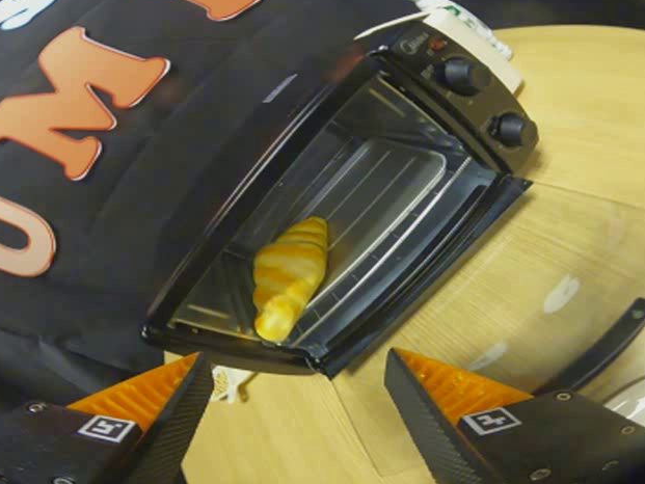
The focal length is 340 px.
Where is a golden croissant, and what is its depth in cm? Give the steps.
Position in the image: (293, 257)
Opposite edges: (254, 279), (322, 279)
Apparent span = 322 - 254 = 68 px
Physical span ~ 6.4 cm
Depth = focal length * physical span / apparent span = 340 * 6.4 / 68 = 32.0 cm
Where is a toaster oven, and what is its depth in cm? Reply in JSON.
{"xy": [395, 161], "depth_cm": 31.4}
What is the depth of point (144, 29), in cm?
48.2
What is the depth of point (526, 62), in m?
0.306
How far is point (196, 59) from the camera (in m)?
0.547
